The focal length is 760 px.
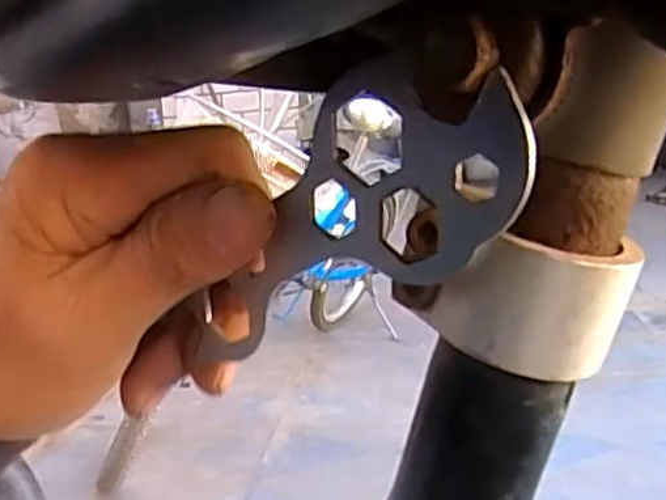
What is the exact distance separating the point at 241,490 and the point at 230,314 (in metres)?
1.30

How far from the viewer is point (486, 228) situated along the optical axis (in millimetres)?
141

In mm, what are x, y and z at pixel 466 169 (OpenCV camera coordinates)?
(24, -15, 141)

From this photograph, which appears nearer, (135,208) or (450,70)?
(450,70)

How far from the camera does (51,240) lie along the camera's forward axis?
17.8 centimetres

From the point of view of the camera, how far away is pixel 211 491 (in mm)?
1397

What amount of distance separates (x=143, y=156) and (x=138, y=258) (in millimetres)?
25

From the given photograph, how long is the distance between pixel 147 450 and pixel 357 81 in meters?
1.50

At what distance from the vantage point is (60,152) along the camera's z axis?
0.603ft

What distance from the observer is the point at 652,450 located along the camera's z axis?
142.6 cm

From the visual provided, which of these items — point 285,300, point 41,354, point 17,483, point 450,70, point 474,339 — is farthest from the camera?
point 285,300

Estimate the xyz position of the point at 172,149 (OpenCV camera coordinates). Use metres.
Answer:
(-0.039, -0.024, 0.183)

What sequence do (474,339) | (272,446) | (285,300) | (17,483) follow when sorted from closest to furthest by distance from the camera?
(474,339), (17,483), (272,446), (285,300)

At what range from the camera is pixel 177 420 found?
5.541 feet

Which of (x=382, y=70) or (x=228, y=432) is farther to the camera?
(x=228, y=432)

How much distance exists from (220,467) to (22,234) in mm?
1385

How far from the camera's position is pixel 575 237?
146 mm

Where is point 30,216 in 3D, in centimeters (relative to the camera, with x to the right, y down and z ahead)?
(-7.2, -0.8, 17.8)

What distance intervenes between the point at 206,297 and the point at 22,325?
48mm

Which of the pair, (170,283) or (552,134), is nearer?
(552,134)

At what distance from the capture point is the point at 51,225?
178 mm

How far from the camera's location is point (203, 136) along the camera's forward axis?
0.19 metres

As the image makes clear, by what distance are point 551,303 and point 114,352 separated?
0.10 m
